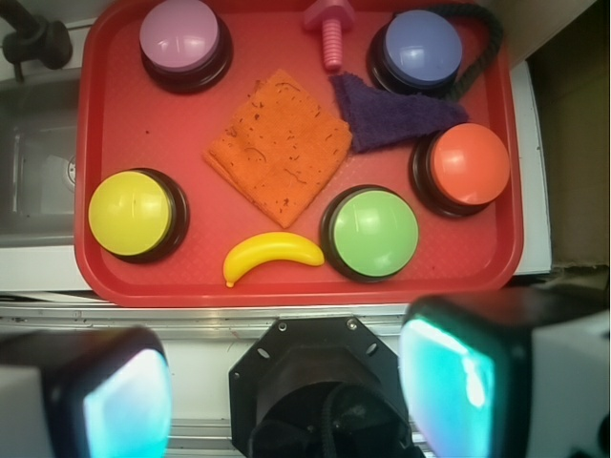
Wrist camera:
The surface at (x=351, y=70) has a depth from the camera of 12 in.
The depth of the surface at (x=434, y=23) is 11 in.
By my estimate, the surface at (x=302, y=90) is 11 in from the camera.
The distance from the camera to the surface at (x=73, y=53) is 11 in.
The image puts the surface at (x=391, y=53) at a depth of 11 in.
The camera depth at the surface at (x=213, y=137) is 11 in.
Along the camera's viewing axis, the surface at (x=187, y=100) is 11 in out.
